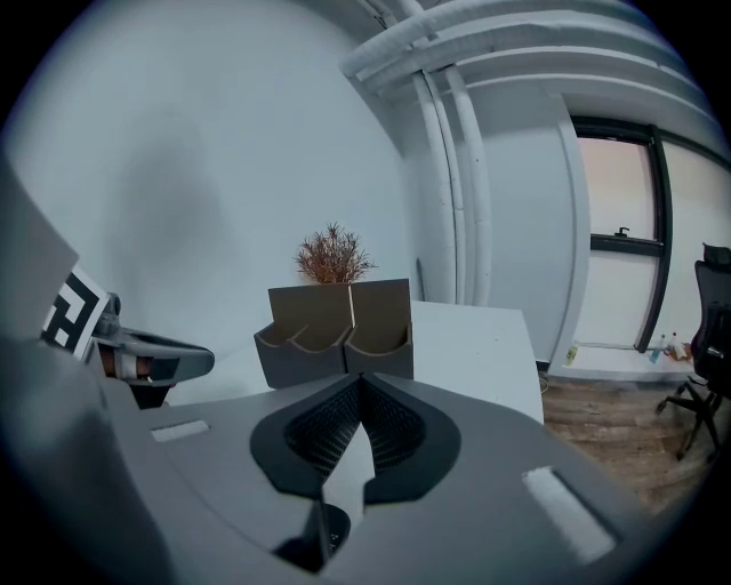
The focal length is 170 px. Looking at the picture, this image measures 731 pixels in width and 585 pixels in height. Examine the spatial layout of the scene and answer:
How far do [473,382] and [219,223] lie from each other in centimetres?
64.0

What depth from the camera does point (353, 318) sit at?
0.249 m

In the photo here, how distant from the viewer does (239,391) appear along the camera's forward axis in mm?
256

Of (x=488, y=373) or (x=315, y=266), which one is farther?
(x=315, y=266)

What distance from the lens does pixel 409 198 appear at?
112.0 cm

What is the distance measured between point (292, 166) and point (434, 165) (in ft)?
2.432

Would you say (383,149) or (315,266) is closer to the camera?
(315,266)

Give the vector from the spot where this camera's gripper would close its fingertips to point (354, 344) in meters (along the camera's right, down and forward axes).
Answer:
(-0.005, 0.018, 0.111)

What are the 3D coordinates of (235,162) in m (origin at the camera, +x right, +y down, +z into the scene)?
(-0.362, -0.360, 0.353)

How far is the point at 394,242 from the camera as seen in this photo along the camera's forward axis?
1.007 m

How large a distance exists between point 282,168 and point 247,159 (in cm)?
11.9

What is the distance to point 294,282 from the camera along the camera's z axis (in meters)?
0.543

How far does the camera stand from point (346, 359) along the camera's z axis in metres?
0.204

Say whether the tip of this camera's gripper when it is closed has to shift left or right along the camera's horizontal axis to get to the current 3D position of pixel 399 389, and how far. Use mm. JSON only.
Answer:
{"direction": "right", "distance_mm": 25}

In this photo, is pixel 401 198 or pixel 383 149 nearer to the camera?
pixel 383 149

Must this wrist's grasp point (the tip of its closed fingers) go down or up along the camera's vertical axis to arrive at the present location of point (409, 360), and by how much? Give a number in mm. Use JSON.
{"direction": "down", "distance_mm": 28}

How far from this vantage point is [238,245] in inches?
15.79

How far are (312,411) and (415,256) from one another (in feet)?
4.180

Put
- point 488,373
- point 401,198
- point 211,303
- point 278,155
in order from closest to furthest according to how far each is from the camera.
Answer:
point 488,373
point 211,303
point 278,155
point 401,198

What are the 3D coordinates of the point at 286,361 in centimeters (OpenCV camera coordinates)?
(-11.8, 10.8, 23.6)

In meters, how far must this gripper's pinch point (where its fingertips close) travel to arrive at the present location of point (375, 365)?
0.099

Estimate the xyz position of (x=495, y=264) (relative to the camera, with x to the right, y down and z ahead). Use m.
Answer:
(0.807, -0.158, 0.909)

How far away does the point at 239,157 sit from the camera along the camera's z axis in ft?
1.166

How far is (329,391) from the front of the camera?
8.2cm

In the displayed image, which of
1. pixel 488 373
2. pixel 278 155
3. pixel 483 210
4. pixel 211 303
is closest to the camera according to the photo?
pixel 488 373

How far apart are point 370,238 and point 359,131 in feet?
1.897

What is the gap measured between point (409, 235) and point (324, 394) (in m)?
1.206
